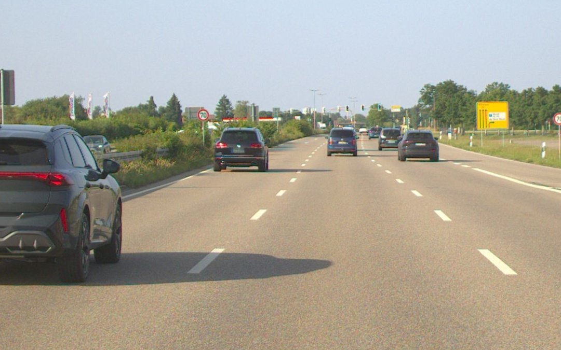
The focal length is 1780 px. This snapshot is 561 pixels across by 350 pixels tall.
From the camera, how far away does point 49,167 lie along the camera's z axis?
16382mm

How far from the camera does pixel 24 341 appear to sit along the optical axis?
12.9 m

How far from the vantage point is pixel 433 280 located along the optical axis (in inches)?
709

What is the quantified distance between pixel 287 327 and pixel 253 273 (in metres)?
5.09

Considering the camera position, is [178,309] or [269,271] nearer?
[178,309]

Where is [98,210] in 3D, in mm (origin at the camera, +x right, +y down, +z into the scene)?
(-1663, 324, 16358)

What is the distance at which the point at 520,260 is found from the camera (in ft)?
68.3

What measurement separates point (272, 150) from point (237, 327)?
5245cm

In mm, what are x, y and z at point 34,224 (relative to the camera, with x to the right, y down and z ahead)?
(-2217, 443, 16191)

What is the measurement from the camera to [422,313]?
14.7m

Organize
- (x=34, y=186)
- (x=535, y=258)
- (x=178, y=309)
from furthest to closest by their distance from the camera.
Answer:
(x=535, y=258)
(x=34, y=186)
(x=178, y=309)

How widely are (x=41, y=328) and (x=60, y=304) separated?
71.0 inches

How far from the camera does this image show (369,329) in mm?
13657

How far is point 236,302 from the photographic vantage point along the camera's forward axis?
1576 cm

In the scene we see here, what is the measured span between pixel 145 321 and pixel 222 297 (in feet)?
7.47

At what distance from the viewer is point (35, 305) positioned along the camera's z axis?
1546cm

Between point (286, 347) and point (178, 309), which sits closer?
point (286, 347)

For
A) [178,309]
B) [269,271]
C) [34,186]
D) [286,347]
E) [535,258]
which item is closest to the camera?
[286,347]

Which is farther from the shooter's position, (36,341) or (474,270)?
(474,270)

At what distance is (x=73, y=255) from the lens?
16.6 meters

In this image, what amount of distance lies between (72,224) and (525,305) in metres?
4.21

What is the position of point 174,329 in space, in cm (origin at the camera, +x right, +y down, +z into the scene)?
(-81, 117, 1371)

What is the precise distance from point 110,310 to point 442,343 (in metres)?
3.46
